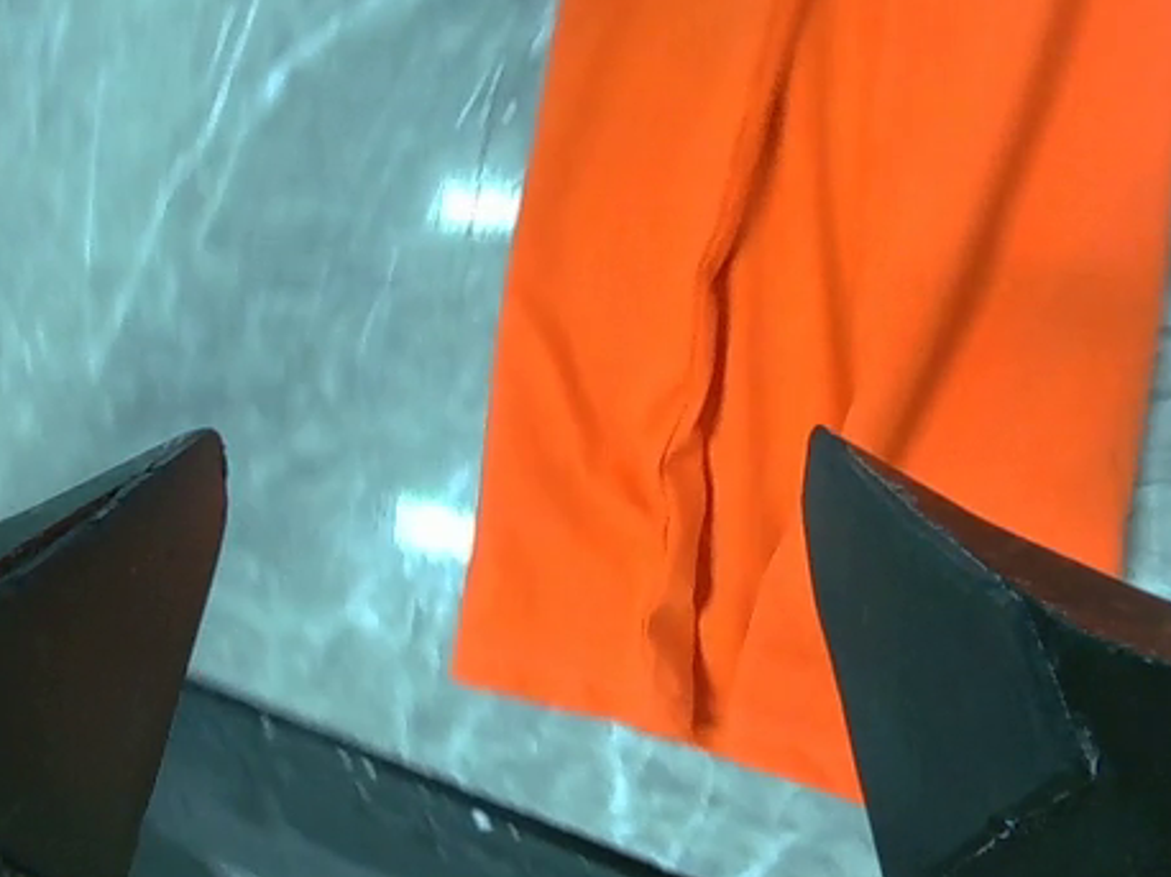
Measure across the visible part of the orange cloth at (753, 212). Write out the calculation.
True size ≈ 20.4 cm
Opposite edges: (531, 175), (1164, 282)
Size in the image = √((1164 - 531)² + (282 - 175)²) = 642 px
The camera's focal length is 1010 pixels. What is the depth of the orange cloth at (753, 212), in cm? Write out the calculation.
Depth = focal length · true size / size in the image = 1010 · 20.4 / 642 = 32.1 cm
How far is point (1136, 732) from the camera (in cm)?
6.5
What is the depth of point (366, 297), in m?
0.412
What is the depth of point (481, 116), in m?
0.395
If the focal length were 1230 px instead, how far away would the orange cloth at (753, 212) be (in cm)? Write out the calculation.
Depth = focal length · true size / size in the image = 1230 · 20.4 / 642 = 39.1 cm
